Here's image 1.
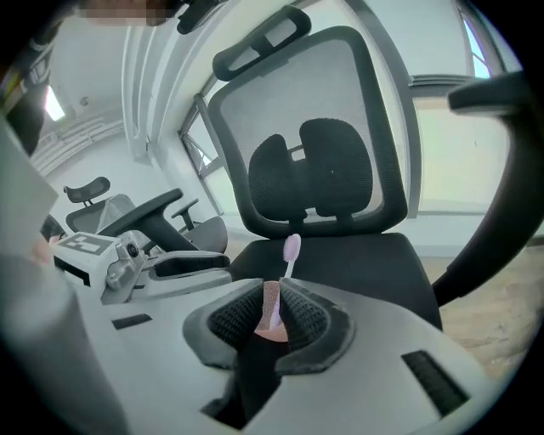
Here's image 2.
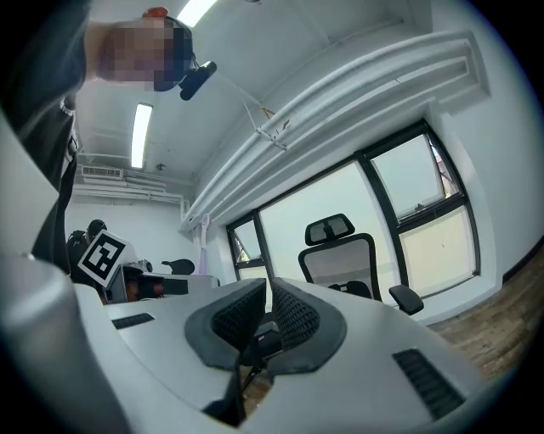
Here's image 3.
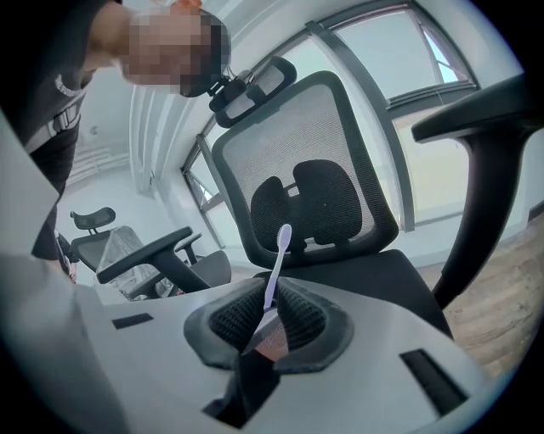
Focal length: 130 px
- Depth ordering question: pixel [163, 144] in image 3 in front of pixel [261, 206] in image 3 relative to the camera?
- No
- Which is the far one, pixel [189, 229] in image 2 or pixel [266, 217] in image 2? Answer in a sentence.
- Pixel [189, 229] in image 2, it's more distant.
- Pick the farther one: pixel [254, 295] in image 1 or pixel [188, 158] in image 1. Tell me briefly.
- pixel [188, 158] in image 1
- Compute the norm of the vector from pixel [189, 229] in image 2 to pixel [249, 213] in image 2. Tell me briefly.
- Straight line: 65.2 inches.
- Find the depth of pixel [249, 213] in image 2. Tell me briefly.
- Depth: 88.7 inches.
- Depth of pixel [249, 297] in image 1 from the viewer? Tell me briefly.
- 3.1 inches or so.
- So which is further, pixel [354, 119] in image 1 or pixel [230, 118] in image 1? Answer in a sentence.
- That's pixel [230, 118] in image 1.
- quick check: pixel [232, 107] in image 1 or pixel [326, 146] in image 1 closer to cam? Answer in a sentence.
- The closer one is pixel [326, 146] in image 1.
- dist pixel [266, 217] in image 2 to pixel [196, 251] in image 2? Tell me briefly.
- Around 73.0 inches, point to point.
